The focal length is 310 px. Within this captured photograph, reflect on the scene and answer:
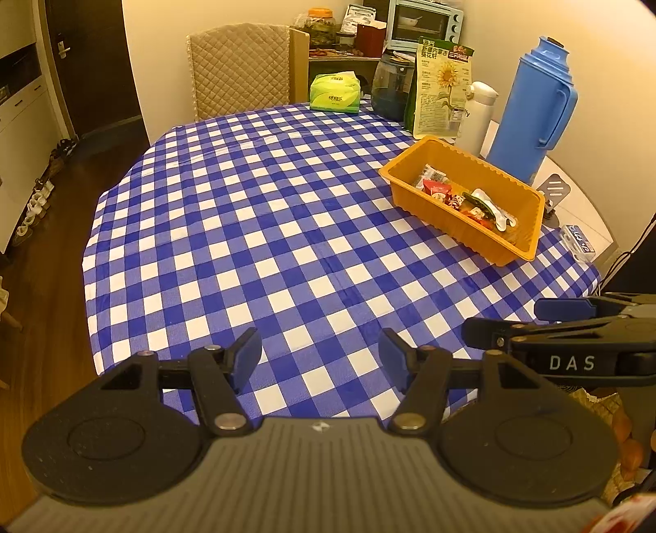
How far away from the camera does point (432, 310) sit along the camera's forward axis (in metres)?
0.380

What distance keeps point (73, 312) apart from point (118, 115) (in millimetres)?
2262

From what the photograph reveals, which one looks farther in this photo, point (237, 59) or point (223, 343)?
point (237, 59)

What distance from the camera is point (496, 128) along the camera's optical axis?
825 millimetres

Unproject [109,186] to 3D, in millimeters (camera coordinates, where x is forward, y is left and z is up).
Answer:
(1779, 1517, 526)

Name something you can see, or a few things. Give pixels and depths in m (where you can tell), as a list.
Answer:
- quilted chair (238, 66): 1.078 m
- green tissue pack (334, 92): 0.723 m
- sunflower seed bag (441, 90): 0.641 m
- dark jar (390, 90): 0.696 m
- blue checked table (267, 213): 0.481 m
- orange tray (521, 242)

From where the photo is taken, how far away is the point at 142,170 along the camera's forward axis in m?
0.561

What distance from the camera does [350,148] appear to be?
634 millimetres

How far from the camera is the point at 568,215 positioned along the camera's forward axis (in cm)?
55.1

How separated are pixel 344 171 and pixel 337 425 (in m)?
0.553

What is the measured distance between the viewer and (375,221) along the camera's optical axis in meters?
0.485

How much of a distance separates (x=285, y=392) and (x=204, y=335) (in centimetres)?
12.0

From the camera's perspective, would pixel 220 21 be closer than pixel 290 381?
No

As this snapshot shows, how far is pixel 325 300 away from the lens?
15.17 inches

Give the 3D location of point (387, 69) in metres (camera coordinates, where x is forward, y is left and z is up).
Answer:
(0.658, -0.172, 0.485)

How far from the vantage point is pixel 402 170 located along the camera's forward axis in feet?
1.675

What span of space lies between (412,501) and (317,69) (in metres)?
1.358

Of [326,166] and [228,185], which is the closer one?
[228,185]
